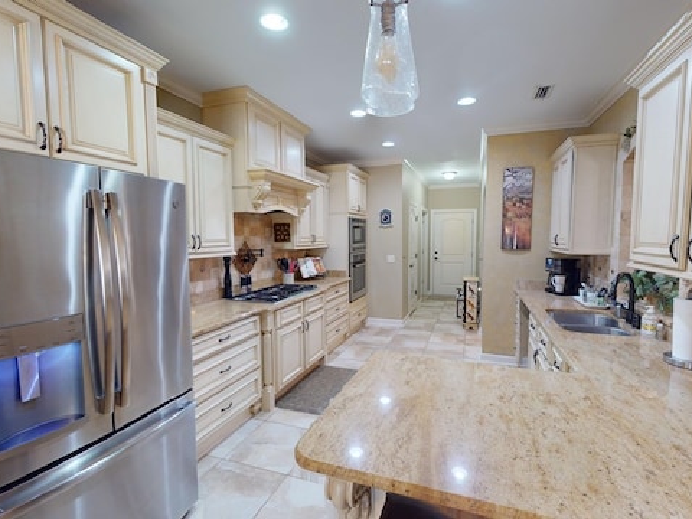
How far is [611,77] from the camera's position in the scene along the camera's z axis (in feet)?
8.15

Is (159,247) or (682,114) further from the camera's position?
(159,247)

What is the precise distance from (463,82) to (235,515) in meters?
3.24

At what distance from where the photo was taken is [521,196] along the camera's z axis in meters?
3.75

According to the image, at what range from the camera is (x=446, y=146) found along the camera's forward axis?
14.8ft

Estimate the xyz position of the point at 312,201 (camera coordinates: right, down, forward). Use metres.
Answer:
(-0.42, -0.76, 4.45)

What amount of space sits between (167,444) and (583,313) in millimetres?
2840

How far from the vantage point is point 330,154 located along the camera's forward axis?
16.6ft

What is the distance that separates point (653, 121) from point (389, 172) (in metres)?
4.07

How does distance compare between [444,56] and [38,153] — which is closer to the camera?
[38,153]

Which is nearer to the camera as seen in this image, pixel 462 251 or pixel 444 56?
pixel 444 56

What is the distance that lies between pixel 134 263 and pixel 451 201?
24.5ft

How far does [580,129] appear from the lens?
3.49 metres

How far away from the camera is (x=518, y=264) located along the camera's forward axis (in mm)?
3821

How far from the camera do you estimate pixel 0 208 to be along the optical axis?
3.66ft

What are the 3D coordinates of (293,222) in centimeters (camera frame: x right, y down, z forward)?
(-61, -44, 406)

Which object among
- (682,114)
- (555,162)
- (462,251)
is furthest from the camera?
(462,251)

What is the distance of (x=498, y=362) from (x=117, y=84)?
4177 millimetres

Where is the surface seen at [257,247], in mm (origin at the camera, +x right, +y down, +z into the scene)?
(-955, -136, 3766)

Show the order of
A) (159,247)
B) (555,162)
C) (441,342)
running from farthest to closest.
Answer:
(441,342)
(555,162)
(159,247)

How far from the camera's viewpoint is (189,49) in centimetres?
221

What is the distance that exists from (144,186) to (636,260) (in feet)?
7.63

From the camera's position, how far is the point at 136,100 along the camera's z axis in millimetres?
1821
